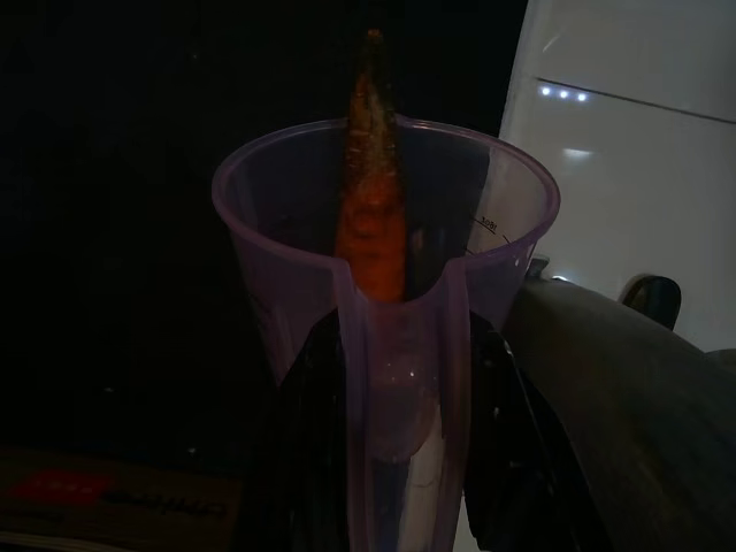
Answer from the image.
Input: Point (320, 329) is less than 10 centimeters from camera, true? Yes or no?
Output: yes
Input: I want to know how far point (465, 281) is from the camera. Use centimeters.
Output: 9.1 centimeters
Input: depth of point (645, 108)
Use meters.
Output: 0.601 meters
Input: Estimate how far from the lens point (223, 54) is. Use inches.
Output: 18.7 inches
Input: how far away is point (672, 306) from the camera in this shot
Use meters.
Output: 0.632 meters
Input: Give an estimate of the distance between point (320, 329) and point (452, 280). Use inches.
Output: 1.1 inches
